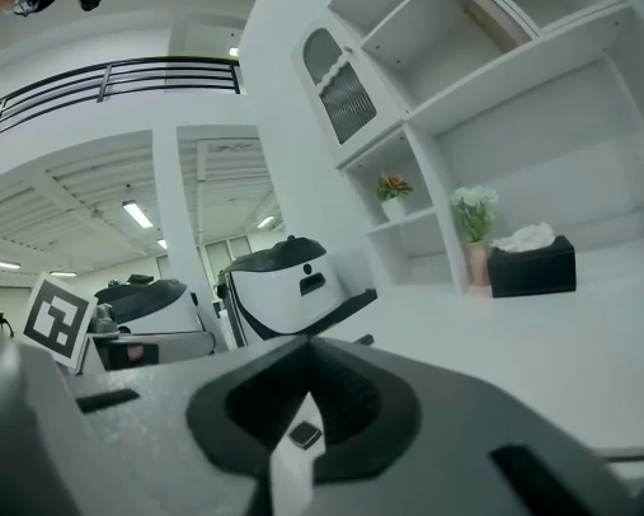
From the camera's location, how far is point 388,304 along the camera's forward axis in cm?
60.7

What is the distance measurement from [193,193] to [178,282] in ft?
9.070

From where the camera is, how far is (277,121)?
129.5 cm

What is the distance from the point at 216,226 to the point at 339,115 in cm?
394.5

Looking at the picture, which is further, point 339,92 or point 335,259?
point 335,259

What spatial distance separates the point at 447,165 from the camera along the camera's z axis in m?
0.561

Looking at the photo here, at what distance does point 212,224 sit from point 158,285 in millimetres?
3590

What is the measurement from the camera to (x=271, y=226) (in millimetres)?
4289

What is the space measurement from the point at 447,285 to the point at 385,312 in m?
0.227

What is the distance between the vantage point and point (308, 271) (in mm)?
917

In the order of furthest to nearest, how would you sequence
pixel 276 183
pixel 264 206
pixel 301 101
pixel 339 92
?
pixel 264 206 → pixel 276 183 → pixel 301 101 → pixel 339 92

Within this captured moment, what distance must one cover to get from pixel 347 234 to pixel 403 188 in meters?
0.556

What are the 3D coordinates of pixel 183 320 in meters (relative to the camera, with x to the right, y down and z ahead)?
(-0.524, 0.248, 0.624)

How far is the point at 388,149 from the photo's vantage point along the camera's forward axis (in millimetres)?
554

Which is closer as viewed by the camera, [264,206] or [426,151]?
[426,151]

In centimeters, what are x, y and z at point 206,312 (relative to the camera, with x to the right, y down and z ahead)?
(-81.4, 39.3, 122.1)

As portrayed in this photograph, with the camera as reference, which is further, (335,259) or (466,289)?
(335,259)

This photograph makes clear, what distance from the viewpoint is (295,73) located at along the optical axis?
97.0 cm

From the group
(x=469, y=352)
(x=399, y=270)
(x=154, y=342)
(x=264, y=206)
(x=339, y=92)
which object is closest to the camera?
(x=154, y=342)

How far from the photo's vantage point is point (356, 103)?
505mm

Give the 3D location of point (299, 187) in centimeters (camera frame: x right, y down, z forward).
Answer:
(-16.4, -50.8, 132.2)

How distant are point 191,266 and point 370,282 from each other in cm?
120.9

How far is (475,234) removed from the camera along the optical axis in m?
0.451
